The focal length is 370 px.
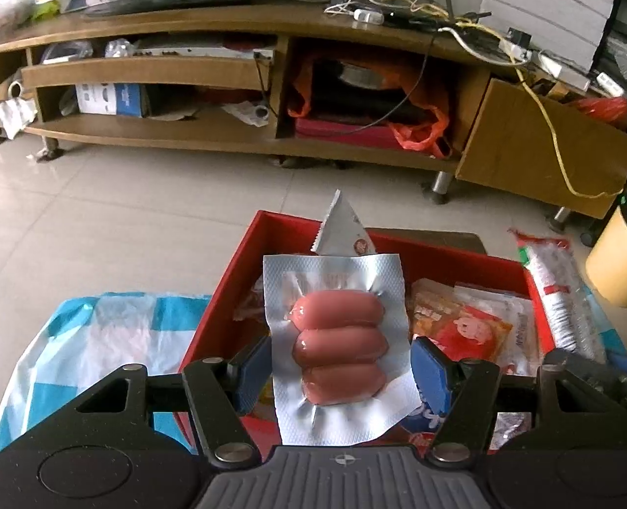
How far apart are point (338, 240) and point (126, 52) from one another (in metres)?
0.710

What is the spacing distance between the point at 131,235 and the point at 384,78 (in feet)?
2.062

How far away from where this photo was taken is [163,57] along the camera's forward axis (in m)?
0.617

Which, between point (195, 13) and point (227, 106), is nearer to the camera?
point (195, 13)

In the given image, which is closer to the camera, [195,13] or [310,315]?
[310,315]

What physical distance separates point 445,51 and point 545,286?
0.604 meters

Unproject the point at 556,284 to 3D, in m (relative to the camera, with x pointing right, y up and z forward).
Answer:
(0.116, -0.014, 0.149)

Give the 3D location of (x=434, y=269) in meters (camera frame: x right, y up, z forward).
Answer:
(0.103, -0.013, 0.303)

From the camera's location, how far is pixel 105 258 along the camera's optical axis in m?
0.658

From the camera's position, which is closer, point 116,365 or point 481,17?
point 116,365

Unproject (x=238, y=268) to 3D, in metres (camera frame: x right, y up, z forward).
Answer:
(-0.053, -0.010, 0.258)

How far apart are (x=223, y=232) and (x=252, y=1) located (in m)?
0.563

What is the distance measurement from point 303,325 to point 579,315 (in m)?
0.133

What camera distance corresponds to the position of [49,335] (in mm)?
261

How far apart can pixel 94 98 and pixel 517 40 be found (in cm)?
107.9

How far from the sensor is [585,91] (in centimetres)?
63.3

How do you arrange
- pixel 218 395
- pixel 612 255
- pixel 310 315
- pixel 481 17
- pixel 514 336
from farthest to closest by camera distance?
pixel 481 17 → pixel 612 255 → pixel 514 336 → pixel 310 315 → pixel 218 395

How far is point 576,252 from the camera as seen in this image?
0.829 m

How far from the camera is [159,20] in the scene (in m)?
0.588

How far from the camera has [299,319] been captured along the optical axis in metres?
0.148

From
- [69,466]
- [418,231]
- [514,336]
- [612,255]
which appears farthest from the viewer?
[612,255]

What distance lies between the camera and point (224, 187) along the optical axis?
2.751 feet

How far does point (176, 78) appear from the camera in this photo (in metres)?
0.642
